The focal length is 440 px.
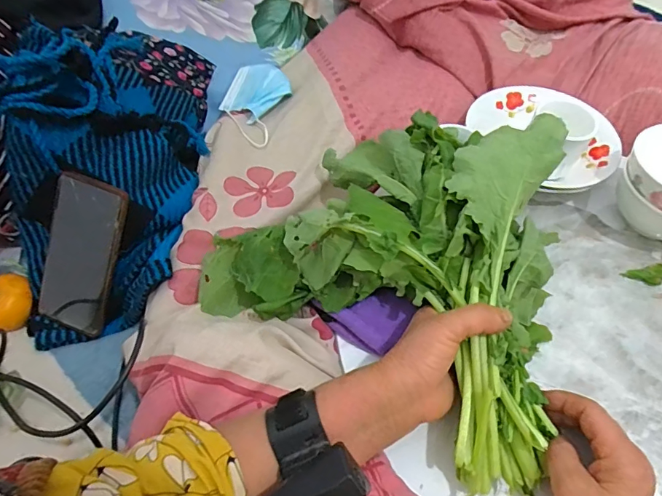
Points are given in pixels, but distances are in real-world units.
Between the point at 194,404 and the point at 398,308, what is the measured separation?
0.186m

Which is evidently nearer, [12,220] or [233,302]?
[233,302]

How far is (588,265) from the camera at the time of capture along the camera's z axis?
0.447 m

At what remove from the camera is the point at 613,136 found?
1.677ft

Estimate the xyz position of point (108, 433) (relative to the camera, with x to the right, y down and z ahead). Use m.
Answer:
(-0.215, 0.180, 0.438)

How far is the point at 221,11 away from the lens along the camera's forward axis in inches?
26.18

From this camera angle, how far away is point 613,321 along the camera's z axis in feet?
1.348

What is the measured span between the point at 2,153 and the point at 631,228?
65.5 cm

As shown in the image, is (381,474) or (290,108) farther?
(290,108)

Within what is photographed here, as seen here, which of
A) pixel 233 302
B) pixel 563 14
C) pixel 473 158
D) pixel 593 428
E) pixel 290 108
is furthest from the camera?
pixel 563 14

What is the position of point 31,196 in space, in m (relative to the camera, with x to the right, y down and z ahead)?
(-0.317, -0.055, 0.484)

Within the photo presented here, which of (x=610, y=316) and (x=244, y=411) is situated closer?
(x=244, y=411)

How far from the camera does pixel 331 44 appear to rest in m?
0.639

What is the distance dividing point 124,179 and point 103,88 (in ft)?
0.337

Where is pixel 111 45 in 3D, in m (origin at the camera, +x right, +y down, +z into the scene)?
(-0.249, -0.231, 0.516)

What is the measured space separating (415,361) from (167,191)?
329 mm

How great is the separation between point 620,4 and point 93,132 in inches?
29.23

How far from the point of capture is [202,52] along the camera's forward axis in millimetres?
588

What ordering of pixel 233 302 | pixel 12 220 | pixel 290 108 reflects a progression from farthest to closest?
pixel 290 108
pixel 12 220
pixel 233 302

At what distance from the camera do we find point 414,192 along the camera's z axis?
39.5cm

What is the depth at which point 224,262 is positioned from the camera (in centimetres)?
40.0

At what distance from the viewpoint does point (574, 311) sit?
0.415 meters

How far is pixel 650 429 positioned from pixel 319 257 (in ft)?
1.020
